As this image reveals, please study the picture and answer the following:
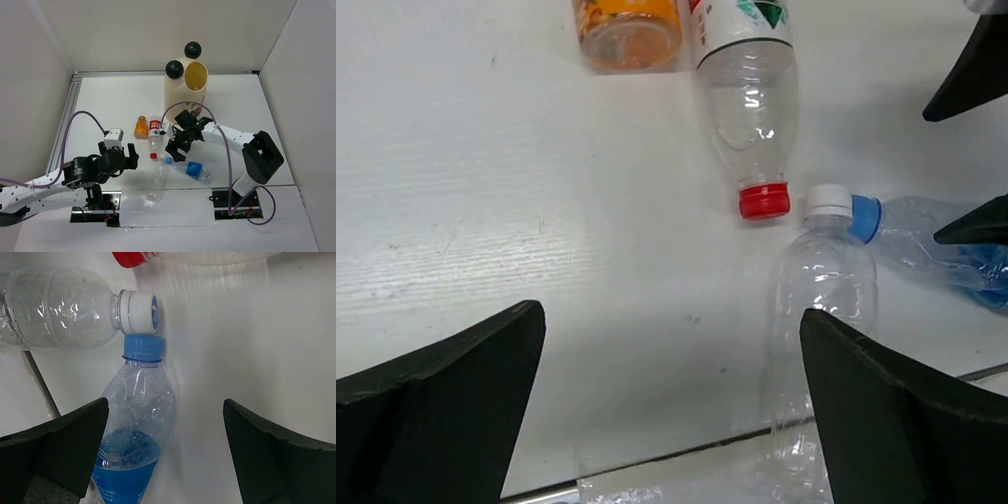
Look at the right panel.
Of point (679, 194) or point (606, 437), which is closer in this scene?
point (606, 437)

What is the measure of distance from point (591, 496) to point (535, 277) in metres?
0.14

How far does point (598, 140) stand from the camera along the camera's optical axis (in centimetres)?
31.7

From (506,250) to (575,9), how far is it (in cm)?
15.2

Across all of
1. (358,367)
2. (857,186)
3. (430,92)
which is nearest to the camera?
(358,367)

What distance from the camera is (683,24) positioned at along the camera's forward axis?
334 millimetres

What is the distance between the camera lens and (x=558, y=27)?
319 mm

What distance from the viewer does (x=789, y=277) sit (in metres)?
0.33

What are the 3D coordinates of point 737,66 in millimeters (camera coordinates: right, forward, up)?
(38, 281, 110)

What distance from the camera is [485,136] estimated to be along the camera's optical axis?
0.30 m

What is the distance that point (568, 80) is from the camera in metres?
0.32

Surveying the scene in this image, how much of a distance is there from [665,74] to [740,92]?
0.229ft

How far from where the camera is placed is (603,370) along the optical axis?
0.991 ft

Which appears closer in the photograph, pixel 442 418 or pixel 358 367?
pixel 442 418

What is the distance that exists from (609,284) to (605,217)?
0.04 meters

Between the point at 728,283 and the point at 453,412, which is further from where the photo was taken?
the point at 728,283

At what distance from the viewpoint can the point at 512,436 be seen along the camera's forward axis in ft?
0.42

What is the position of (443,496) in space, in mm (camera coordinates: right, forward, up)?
(-44, 92, -48)

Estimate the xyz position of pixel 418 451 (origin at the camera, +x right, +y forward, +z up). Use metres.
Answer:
(-0.045, 0.084, -0.035)

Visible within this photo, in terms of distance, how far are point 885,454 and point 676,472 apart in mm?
244

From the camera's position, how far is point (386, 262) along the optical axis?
28.5cm

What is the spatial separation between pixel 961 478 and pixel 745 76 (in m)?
0.26

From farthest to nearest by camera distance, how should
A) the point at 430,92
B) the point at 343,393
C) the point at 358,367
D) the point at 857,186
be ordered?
1. the point at 857,186
2. the point at 430,92
3. the point at 358,367
4. the point at 343,393
